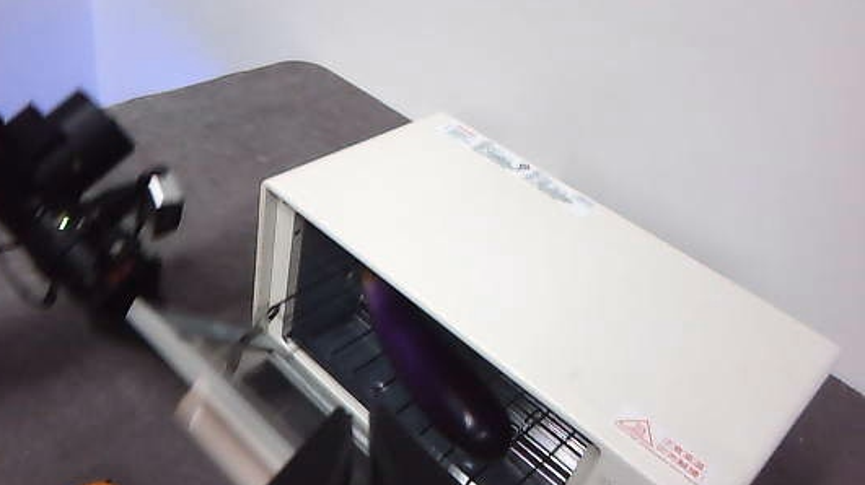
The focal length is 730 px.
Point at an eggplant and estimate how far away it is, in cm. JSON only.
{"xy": [458, 401], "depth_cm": 54.1}
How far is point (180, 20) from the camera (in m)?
1.36
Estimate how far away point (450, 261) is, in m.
0.50
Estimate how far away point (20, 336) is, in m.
0.65
